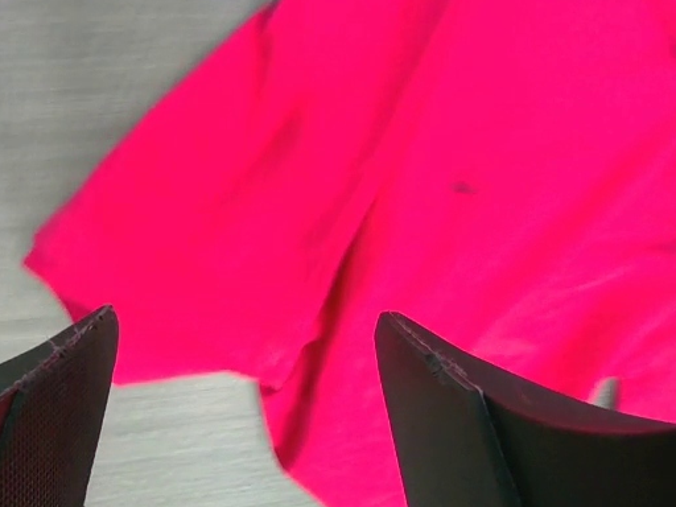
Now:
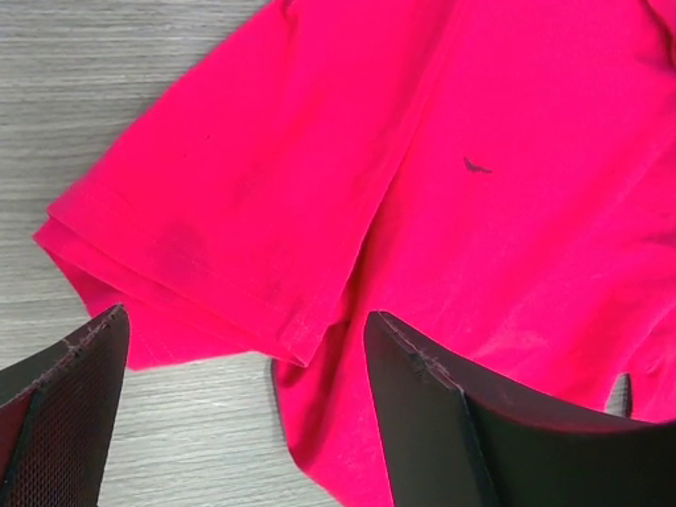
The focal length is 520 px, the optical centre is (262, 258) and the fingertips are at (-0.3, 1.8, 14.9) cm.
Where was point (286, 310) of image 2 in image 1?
[260, 332]
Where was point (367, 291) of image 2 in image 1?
[345, 311]
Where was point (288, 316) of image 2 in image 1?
[263, 335]
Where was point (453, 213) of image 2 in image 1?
[435, 234]
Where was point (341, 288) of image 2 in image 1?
[316, 309]
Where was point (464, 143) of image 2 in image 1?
[448, 163]
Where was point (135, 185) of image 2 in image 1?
[114, 213]
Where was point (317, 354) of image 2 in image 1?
[294, 370]
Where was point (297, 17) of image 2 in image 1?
[273, 41]
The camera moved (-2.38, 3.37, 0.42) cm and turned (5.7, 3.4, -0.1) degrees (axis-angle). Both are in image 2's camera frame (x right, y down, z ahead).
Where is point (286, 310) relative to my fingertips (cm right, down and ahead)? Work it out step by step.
Match in image 1: (260, 332)
Lens distortion: small
Corrected for the turn = (260, 332) rotated by (-5.7, -3.4, 0.1) degrees = (229, 386)
Disparity in y = 386 − 310 = 76 px
Pixels from centre = 386 − 258 = 128 px
Depth = (focal length × move down − pixels from centre × move ahead) / disparity = (520 × 3.37 − 128 × 0.42) / 76 = (1752.4 − 53.76) / 76 = 1698.64 / 76 = 22.4 cm
Right of the camera = (x − centre x) × depth / focal length = (286 − 262) × 22.4 / 520 = 1.0 cm
Down from the camera = (y − centre y) × depth / focal length = (310 − 258) × 22.4 / 520 = 2.2 cm
From the fingertips = (right, down, depth) − fingertips = (1.0, 2.2, 22.4) − (-0.3, 1.8, 14.9) = (1.3, 0.4, 7.5) cm
If I closed now, would that point be between the fingertips? no
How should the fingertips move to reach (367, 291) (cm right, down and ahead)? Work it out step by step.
Match in image 1: (345, 311)
Lens distortion: small
Corrected for the turn = (345, 311) rotated by (-5.7, -3.4, 0.1) degrees = (314, 363)
Disparity in y = 363 − 291 = 72 px
Pixels from centre = 363 − 258 = 105 px
Depth = (focal length × move down − pixels from centre × move ahead) / disparity = (520 × 3.37 − 105 × 0.42) / 72 = (1752.4 − 44.1) / 72 = 1708.3 / 72 = 23.7 cm
Right of the camera = (x − centre x) × depth / focal length = (367 − 262) × 23.7 / 520 = 4.8 cm
Down from the camera = (y − centre y) × depth / focal length = (291 − 258) × 23.7 / 520 = 1.5 cm
From the fingertips = (right, down, depth) − fingertips = (4.8, 1.5, 23.7) − (-0.3, 1.8, 14.9) = (5.1, -0.3, 8.8) cm
If I closed now, would that point be between the fingertips? no
